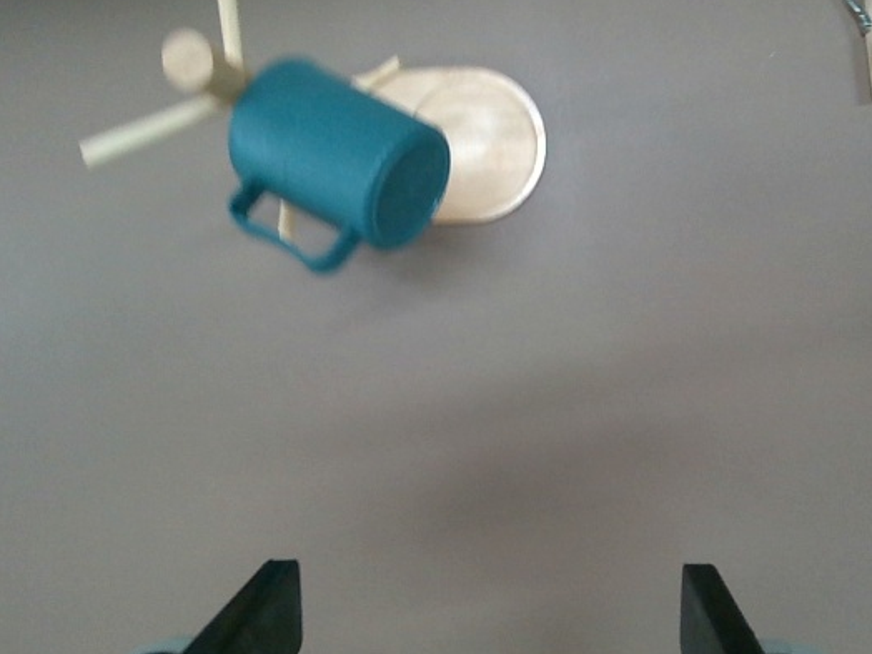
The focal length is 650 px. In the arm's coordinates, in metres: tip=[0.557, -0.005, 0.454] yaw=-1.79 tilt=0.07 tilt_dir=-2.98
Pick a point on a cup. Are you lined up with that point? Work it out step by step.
Cup: at (320, 145)
Spot straight below the gripper: (510, 322)
Error right in the image ≈ -0.091 m
Error up in the image ≈ 0.131 m
Image right, in the arm's axes = (cos(yaw), sin(yaw)) = (cos(-1.79), sin(-1.79)) = (-0.217, -0.976)
Image up, in the arm's axes = (-sin(yaw), cos(yaw)) = (0.976, -0.217)
Move = error right * image right + error up * image up = -0.091 * (-0.217, -0.976) + 0.131 * (0.976, -0.217) = (0.148, 0.060) m
New position = tip + move = (0.557, -0.005) + (0.148, 0.060) = (0.705, 0.055) m
Distance to move = sqrt(0.148^2 + 0.060^2) = 0.160 m
Lined up (within 0.02 m)? 0.160 >= 0.02, so no
